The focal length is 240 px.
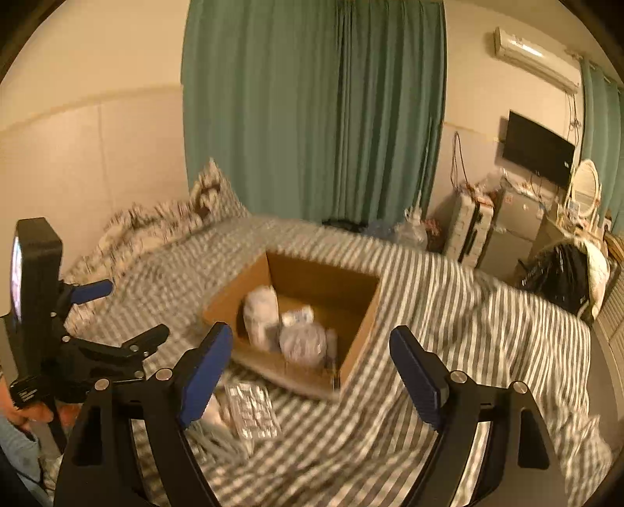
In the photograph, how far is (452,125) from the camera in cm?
152.3

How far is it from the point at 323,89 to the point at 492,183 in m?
1.560

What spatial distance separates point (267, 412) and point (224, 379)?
100 mm

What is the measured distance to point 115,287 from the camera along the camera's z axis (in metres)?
0.437

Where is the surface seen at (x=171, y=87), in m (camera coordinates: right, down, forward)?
(-0.497, -0.613, 0.572)

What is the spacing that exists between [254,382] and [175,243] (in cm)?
41.8

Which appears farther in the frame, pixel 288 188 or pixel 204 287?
pixel 288 188

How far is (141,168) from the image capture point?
596 millimetres

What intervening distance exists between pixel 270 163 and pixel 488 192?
1632 millimetres

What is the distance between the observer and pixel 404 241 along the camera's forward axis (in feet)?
4.991

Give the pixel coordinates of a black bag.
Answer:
[557,277]

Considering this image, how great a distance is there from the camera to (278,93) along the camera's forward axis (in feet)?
3.705

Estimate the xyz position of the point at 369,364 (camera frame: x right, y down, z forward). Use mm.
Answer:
(93, 167, 359)

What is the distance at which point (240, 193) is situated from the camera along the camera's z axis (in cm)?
118.2

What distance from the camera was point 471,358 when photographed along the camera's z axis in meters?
0.303

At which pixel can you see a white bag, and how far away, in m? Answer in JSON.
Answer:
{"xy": [260, 314], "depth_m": 0.380}

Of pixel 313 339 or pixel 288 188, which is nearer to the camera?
pixel 313 339

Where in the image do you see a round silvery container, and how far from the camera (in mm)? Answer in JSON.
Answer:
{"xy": [303, 343], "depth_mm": 310}

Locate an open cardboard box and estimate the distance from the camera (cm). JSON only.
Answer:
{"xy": [359, 339], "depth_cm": 29.2}

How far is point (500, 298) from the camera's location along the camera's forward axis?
36.4cm

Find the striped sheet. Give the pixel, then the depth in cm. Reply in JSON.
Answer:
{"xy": [448, 312], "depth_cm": 42.2}

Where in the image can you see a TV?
[538, 148]

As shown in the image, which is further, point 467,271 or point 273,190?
point 273,190
